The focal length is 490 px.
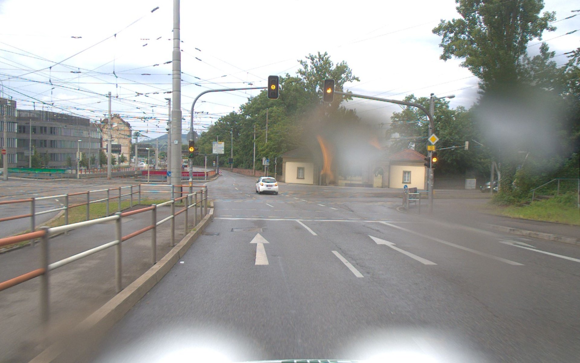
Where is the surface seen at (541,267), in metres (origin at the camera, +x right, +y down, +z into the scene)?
(4.72, 1.62, 9.34)

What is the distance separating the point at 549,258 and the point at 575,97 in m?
24.2

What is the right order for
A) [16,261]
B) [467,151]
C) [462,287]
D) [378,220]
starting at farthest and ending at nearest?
[467,151]
[378,220]
[16,261]
[462,287]

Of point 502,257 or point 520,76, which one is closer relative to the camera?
point 502,257

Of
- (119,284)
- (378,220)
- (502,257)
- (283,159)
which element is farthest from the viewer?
(283,159)

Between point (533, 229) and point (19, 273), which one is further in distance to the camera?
point (533, 229)

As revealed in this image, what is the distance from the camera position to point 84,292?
6.38 meters

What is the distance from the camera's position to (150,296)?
6648 mm

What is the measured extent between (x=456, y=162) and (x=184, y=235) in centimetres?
7172

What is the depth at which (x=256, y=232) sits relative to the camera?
48.0 ft

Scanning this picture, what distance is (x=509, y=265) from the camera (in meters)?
9.48

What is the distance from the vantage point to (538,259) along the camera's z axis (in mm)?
10451

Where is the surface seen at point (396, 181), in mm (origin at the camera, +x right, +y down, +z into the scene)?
(15165, 501, 72731)

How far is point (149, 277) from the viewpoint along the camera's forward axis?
7185mm

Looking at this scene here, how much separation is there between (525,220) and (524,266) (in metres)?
11.5

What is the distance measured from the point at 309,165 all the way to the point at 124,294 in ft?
232

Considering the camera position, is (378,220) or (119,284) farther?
(378,220)

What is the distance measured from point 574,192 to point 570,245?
12368 mm

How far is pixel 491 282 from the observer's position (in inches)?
307

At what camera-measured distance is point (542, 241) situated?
549 inches

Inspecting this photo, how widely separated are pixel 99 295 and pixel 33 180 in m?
65.3

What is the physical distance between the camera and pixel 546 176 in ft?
92.9

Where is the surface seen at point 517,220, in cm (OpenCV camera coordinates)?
(928, 167, 2034)
